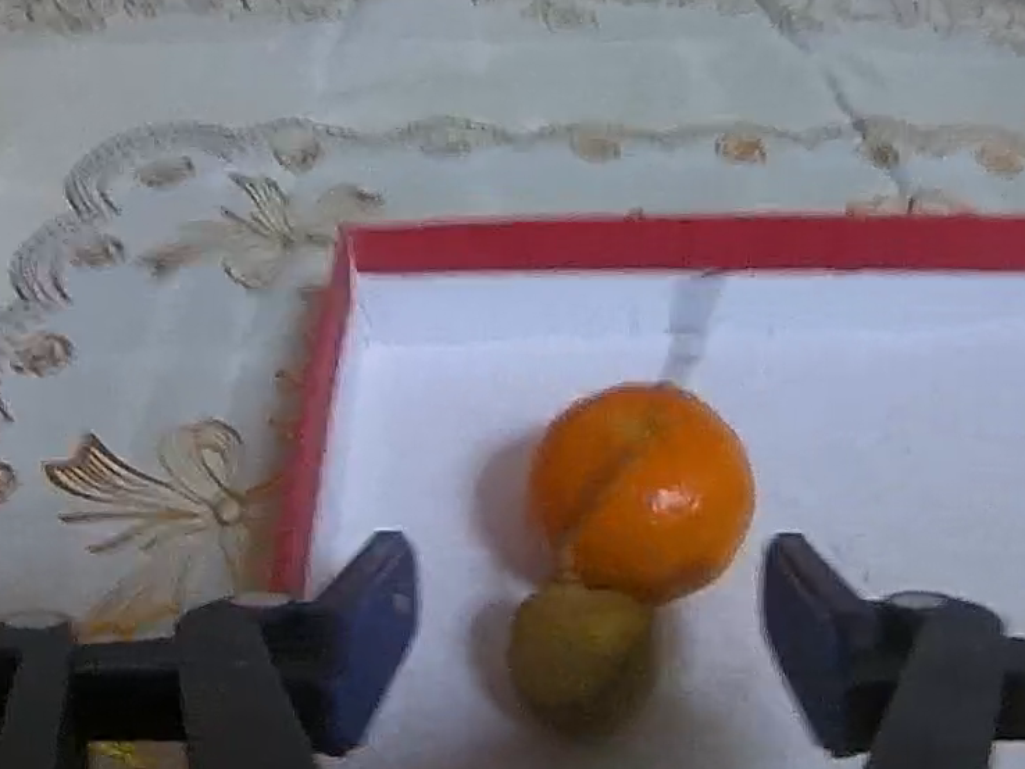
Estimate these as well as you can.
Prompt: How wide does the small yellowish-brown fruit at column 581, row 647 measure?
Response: 0.025 meters

